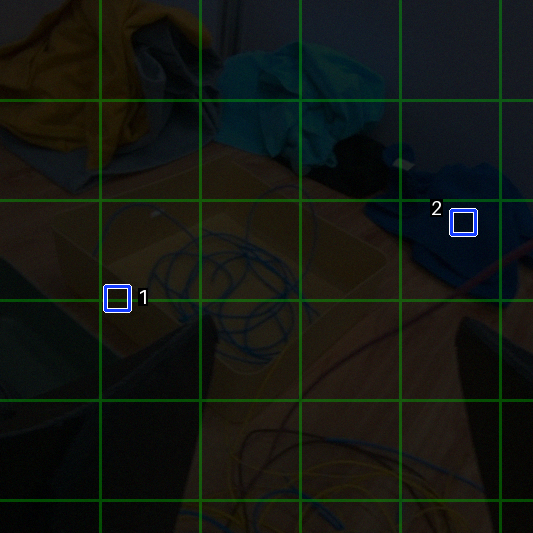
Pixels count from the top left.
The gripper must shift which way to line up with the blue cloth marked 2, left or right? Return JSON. {"estimate": "right"}
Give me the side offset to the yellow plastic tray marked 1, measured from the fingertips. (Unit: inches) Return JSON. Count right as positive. {"right_in": -6}
